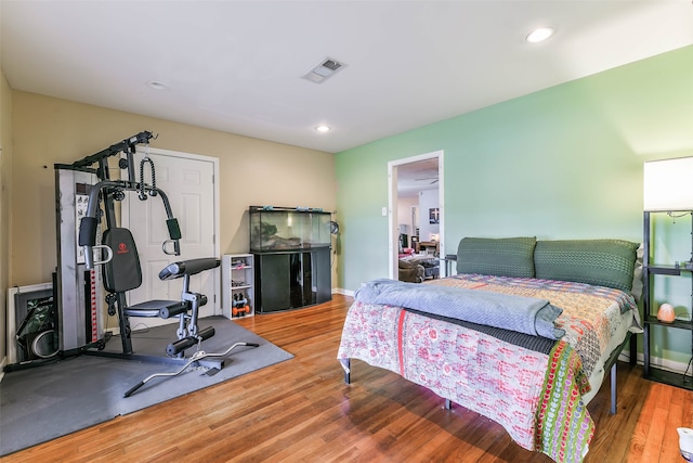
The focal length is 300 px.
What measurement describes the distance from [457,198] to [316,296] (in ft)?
8.42

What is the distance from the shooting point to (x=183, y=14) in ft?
6.31

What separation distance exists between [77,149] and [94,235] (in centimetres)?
169

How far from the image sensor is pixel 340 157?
218 inches

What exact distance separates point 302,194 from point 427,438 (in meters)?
4.13

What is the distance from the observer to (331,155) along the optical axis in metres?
5.63

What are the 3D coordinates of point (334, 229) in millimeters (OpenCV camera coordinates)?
(-223, -39, 5340)

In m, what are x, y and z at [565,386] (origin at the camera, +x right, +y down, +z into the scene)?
(0.90, 0.64, 1.23)

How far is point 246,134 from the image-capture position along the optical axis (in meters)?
4.45

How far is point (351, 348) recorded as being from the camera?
7.06ft

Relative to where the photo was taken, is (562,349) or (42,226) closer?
(562,349)

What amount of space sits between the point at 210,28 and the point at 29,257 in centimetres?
288

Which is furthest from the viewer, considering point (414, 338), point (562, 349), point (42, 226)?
point (42, 226)

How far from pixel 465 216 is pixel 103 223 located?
4.18m

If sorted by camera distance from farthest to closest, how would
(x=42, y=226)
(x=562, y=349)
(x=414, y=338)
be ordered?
(x=42, y=226) → (x=414, y=338) → (x=562, y=349)

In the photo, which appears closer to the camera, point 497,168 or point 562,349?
point 562,349

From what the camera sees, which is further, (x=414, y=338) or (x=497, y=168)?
(x=497, y=168)

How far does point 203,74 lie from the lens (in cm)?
267

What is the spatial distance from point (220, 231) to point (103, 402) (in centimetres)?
253

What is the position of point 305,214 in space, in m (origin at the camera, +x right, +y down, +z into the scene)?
(-0.66, -0.28, 4.82)

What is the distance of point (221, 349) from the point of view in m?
2.93

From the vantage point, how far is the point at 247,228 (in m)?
4.57

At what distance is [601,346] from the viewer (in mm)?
1565
